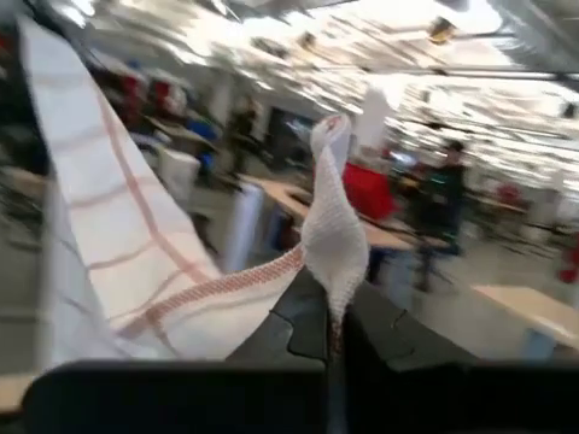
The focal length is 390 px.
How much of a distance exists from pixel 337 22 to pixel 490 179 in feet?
9.387

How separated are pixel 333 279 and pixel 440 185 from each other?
3.924 m

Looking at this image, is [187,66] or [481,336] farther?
[187,66]

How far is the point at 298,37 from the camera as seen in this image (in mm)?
5103

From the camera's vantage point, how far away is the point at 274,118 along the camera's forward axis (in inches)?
210.10

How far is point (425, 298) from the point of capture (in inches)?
162.71

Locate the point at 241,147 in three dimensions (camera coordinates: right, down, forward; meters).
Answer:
(-0.664, -0.963, 5.456)

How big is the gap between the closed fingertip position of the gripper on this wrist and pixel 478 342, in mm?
3869

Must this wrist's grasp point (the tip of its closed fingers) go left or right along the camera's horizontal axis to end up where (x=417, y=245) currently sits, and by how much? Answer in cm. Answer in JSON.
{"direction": "right", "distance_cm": 107.2}

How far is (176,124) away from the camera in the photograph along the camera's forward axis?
17.346 feet

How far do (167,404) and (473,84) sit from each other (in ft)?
19.227

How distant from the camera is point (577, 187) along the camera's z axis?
499.5 centimetres

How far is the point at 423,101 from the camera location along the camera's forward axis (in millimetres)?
5185

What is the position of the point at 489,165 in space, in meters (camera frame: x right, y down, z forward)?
(2.639, -0.679, 5.226)

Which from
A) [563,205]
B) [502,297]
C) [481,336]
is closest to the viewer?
[502,297]

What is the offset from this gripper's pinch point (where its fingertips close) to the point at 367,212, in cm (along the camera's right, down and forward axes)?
(69.1, -5.8, 345.4)

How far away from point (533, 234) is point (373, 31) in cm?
336.8

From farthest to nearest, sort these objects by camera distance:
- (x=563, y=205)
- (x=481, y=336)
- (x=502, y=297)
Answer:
(x=563, y=205), (x=481, y=336), (x=502, y=297)

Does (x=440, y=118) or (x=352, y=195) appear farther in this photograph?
(x=440, y=118)

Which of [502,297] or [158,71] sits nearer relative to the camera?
[502,297]

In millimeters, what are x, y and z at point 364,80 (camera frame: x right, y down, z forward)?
(988, -1800, 5180)

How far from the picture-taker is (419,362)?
2.22 inches

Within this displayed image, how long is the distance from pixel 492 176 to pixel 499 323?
6.879ft

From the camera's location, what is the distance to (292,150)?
17.724ft

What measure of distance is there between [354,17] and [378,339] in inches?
212.60

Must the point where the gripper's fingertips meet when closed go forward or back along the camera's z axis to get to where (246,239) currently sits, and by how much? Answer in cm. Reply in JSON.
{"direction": "forward", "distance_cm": 245.7}

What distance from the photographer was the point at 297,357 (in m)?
0.059
